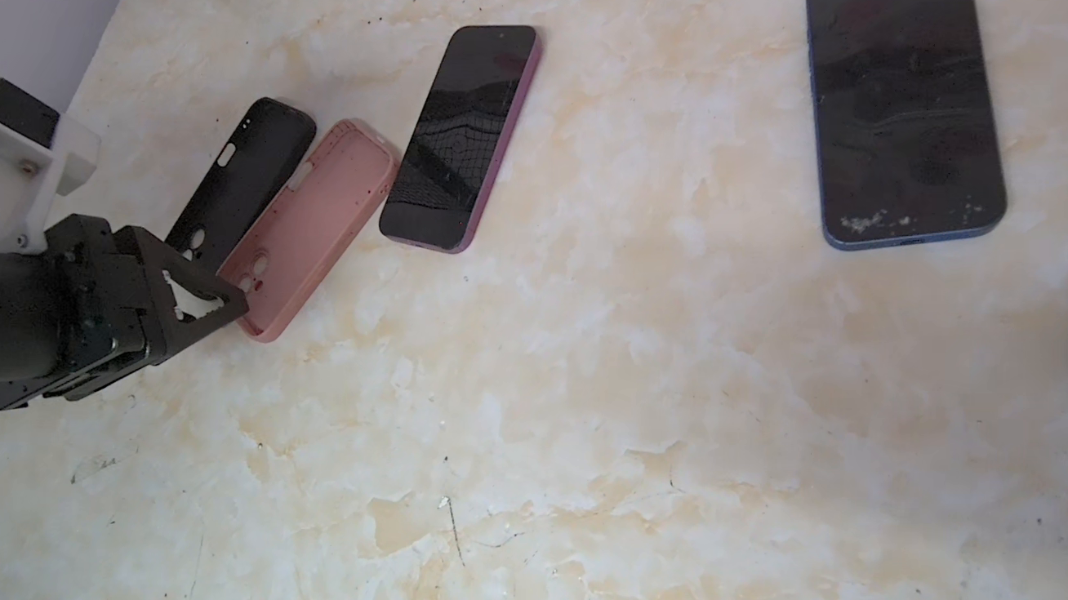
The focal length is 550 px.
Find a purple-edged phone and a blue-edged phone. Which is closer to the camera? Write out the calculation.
Purple-edged phone: pixel (457, 141), depth ~ 34.7 cm
Blue-edged phone: pixel (906, 99), depth ~ 25.3 cm
Comparison: 25.3 < 34.7
Closer: blue-edged phone
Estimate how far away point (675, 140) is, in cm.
30.1
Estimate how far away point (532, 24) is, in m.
0.364
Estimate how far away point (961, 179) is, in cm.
23.6
